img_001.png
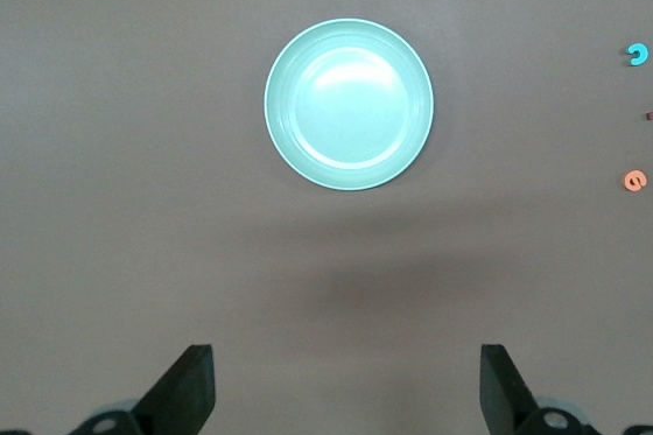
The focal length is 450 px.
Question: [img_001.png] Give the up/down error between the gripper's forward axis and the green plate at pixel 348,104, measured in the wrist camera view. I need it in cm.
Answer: Up: 12.3 centimetres.

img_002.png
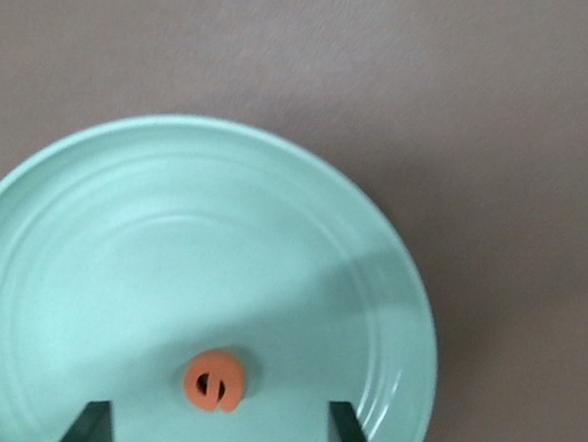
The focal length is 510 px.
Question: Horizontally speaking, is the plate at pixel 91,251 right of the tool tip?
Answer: Nope.

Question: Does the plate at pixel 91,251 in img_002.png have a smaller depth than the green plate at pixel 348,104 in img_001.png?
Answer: Yep.

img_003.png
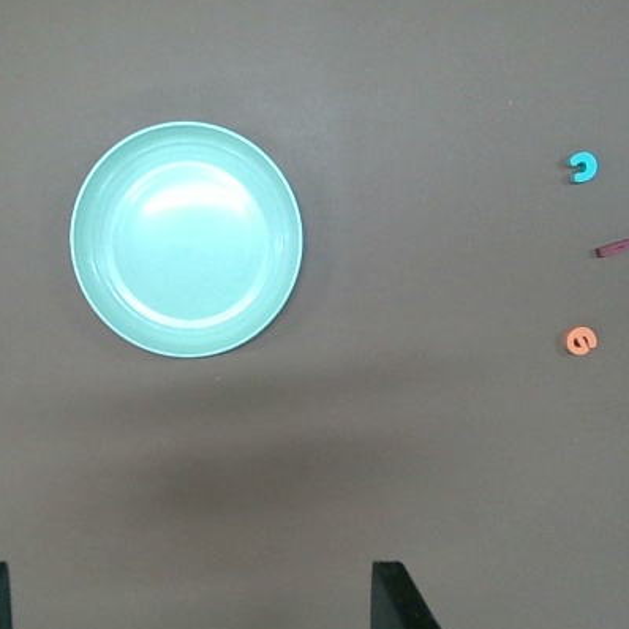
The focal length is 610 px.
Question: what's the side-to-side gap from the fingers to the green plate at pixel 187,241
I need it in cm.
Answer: Left: 2.8 centimetres.

